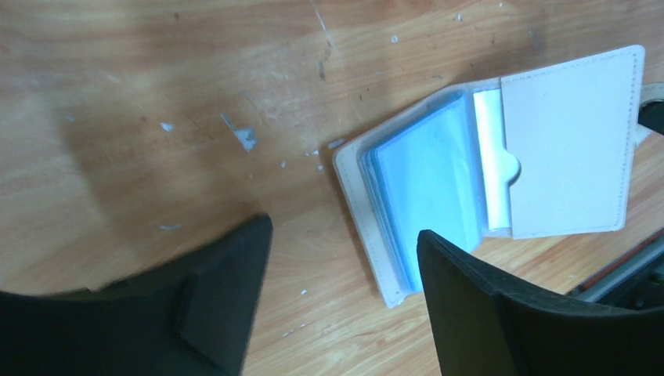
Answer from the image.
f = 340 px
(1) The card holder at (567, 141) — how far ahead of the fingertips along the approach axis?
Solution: About 4.7 centimetres
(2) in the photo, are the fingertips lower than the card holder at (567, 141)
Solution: Yes
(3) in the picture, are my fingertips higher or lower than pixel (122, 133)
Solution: Lower
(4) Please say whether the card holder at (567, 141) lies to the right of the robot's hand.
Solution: Yes
